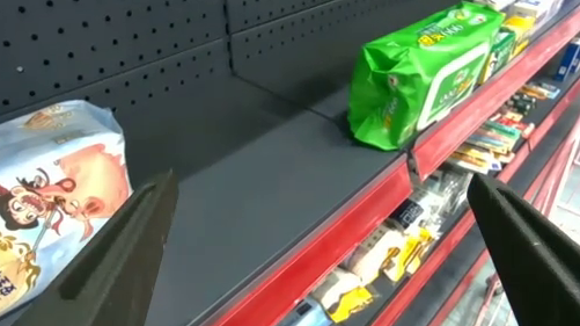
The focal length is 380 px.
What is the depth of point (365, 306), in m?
0.745
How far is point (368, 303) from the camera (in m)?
0.749
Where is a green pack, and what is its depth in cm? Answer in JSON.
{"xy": [419, 65], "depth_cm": 35.5}
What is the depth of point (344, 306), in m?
0.732
